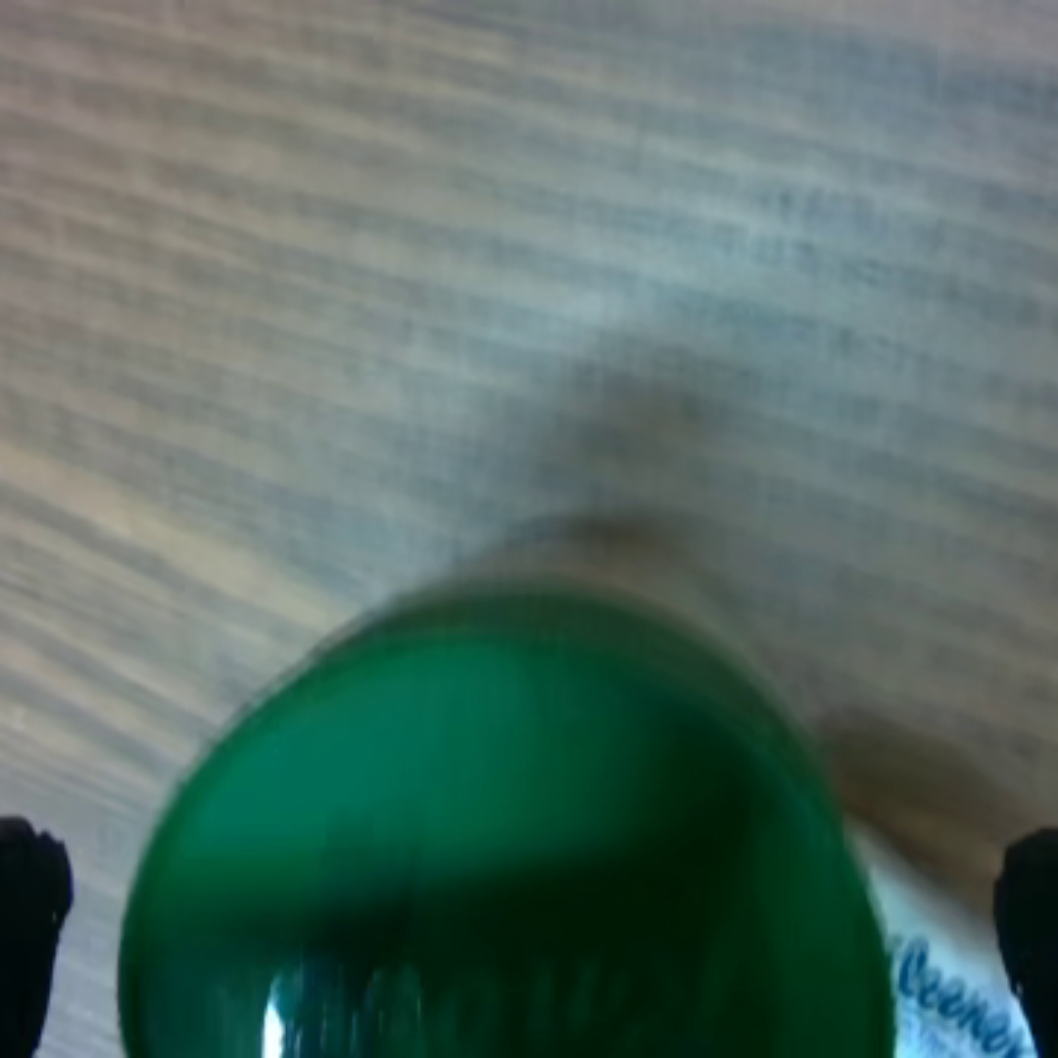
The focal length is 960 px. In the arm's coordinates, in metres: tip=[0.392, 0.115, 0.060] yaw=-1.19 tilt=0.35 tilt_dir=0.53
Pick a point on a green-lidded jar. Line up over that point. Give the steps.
Green-lidded jar: at (498, 856)
Going straight down, the gripper lands at: (550, 875)
Gap right in the image ~ -0.004 m
Gap up in the image ~ 0.010 m
Image right, in the arm's axes = (cos(yaw), sin(yaw)) = (cos(-1.19), sin(-1.19)) = (0.372, -0.928)
Image up, in the arm's axes = (-sin(yaw), cos(yaw)) = (0.928, 0.372)
Move = gap right * image right + gap up * image up = -0.004 * (0.372, -0.928) + 0.010 * (0.928, 0.372) = (0.008, 0.007) m
Target = tip + move = (0.392, 0.115) + (0.008, 0.007) = (0.400, 0.122) m
Distance to move = sqrt(0.008**2 + 0.007**2) = 0.011 m
Lined up already (within 0.02 m)? 0.011 < 0.02, so yes
